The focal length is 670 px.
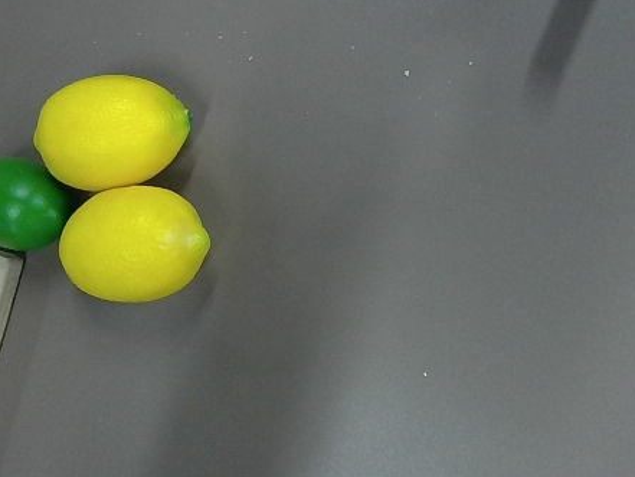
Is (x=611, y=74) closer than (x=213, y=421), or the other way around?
(x=611, y=74)

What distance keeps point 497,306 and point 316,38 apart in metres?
0.193

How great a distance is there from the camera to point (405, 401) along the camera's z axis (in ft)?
1.270

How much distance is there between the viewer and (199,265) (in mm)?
383

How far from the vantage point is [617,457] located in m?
0.366

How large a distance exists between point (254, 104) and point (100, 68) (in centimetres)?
10.8

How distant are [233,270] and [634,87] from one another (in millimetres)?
255

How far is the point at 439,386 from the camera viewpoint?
384 millimetres

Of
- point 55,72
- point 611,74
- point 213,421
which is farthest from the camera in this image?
point 55,72

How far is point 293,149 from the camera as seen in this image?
15.91 inches

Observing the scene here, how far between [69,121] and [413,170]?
19.7 cm

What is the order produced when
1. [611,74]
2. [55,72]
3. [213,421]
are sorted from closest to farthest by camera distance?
[611,74] → [213,421] → [55,72]

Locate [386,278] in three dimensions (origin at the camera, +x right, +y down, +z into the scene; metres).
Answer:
(0.040, 0.023, 0.391)

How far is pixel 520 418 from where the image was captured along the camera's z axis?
1.232 ft

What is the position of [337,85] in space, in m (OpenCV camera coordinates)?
(0.012, -0.093, 0.401)

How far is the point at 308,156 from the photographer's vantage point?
402 mm

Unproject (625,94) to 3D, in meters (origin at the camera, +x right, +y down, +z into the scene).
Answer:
(0.174, -0.081, 0.371)

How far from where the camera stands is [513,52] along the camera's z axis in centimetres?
38.3

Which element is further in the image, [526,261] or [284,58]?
[284,58]

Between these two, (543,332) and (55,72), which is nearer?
(543,332)

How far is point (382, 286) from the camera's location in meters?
0.392

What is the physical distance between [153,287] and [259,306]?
0.225 ft

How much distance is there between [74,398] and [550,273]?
298 mm
